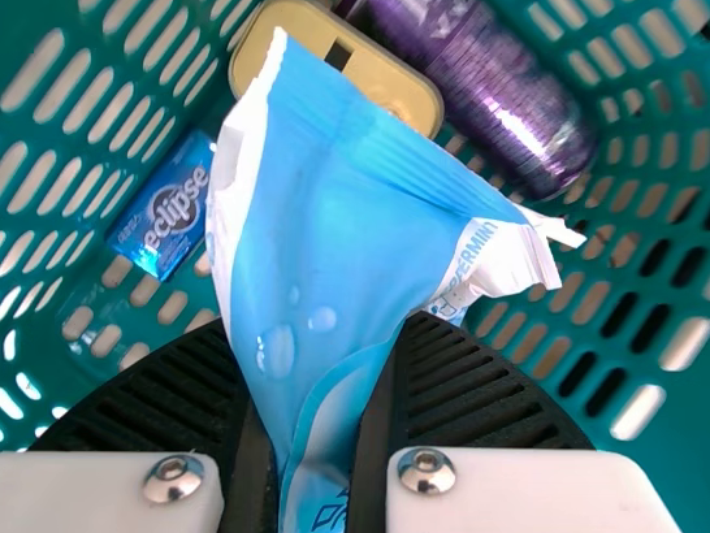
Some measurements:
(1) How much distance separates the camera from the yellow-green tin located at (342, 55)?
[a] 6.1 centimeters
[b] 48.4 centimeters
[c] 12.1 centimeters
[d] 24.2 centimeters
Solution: d
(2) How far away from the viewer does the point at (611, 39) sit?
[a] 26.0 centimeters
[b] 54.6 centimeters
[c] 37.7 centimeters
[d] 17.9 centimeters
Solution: a
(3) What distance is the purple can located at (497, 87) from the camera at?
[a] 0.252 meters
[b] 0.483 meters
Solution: a
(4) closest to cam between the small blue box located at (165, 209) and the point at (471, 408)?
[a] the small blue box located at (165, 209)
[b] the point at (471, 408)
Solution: b
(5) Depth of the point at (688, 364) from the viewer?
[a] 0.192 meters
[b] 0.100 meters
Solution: a
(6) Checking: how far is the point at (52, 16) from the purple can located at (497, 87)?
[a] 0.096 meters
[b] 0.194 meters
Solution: b
